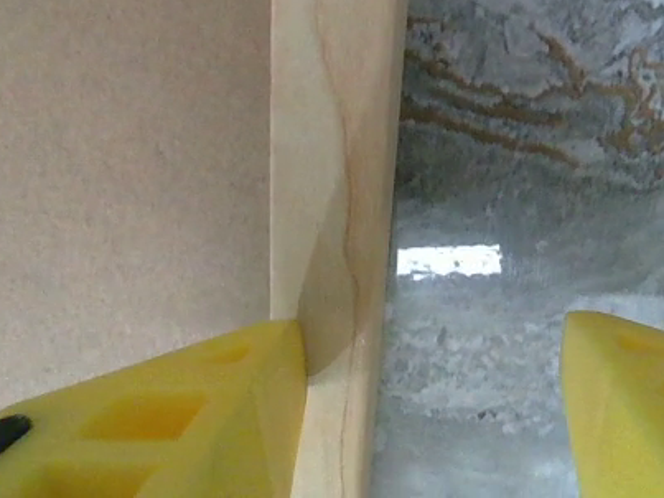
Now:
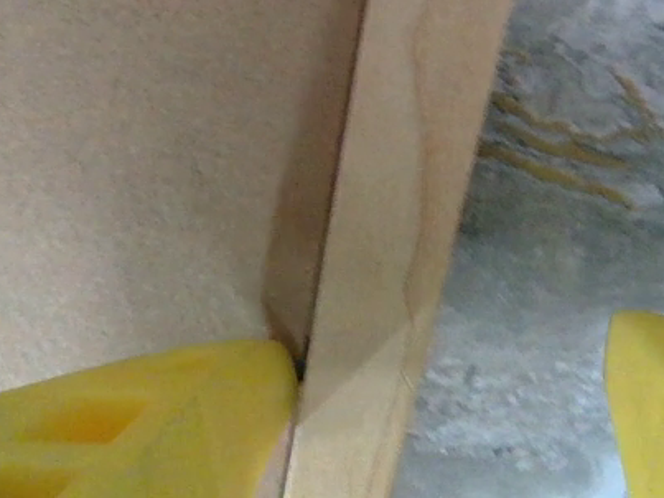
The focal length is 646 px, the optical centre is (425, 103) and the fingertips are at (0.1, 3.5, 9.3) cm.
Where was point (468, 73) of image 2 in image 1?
[368, 44]
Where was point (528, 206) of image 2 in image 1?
[473, 168]
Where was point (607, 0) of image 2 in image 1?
out of view
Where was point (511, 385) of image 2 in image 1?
[485, 347]
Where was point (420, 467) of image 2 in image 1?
[410, 430]
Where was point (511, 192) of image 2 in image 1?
[454, 155]
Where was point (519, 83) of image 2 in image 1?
[446, 48]
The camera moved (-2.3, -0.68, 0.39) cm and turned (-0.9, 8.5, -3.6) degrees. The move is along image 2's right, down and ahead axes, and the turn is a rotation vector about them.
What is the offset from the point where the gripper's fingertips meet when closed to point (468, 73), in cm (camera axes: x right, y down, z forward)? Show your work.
In image 1: (368, 44)
Lens distortion: small
With the camera's turn undone = (368, 44) rotated by (0.9, -8.5, 3.6) degrees = (274, 26)
Disparity in x = 274 - 468 = -194 px
Pixels from centre = 274 - 425 = -151 px
Depth = (focal length * move right - pixels from centre * move ahead) / disparity = (646 * (-2.3) - (-151) * 0.39) / (-194) = (-1485.8 - (-58.89)) / (-194) = -1426.91 / (-194) = 7.4 cm
Right of the camera = (x - centre x) * depth / focal length = (468 - 425) * 7.4 / 646 = 0.5 cm
Down from the camera = (y - centre y) * depth / focal length = (73 - 103) * 7.4 / 646 = -0.3 cm
Offset = (right, down, depth) - fingertips = (0.5, -0.3, 7.4) - (0.1, 3.5, 9.3) = (0.4, -3.8, -1.9) cm
Between the fingers? no
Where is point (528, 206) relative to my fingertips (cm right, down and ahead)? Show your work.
In image 1: (473, 168)
Lens distortion: small
With the camera's turn undone = (473, 168) rotated by (0.9, -8.5, 3.6) degrees = (373, 158)
Disparity in x = 373 - 528 = -155 px
Pixels from centre = 373 - 425 = -52 px
Depth = (focal length * move right - pixels from centre * move ahead) / disparity = (646 * (-2.3) - (-52) * 0.39) / (-155) = (-1485.8 - (-20.28)) / (-155) = -1465.52 / (-155) = 9.5 cm
Right of the camera = (x - centre x) * depth / focal length = (528 - 425) * 9.5 / 646 = 1.5 cm
Down from the camera = (y - centre y) * depth / focal length = (206 - 103) * 9.5 / 646 = 1.5 cm
Offset = (right, down, depth) - fingertips = (1.5, 1.5, 9.5) - (0.1, 3.5, 9.3) = (1.4, -2.0, 0.2) cm
Between the fingers? maybe
